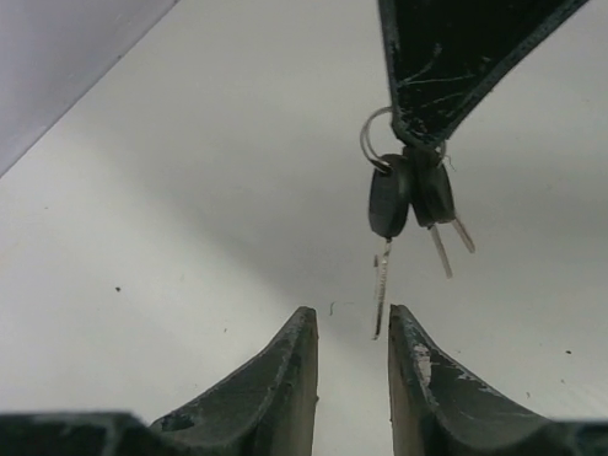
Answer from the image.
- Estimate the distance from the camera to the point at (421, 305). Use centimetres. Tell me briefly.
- Around 33.9 cm.
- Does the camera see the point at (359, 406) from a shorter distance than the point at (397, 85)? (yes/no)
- no
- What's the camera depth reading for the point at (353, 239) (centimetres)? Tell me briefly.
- 38.2 cm.
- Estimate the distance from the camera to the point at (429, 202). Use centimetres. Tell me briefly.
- Somewhere near 14.0 cm.
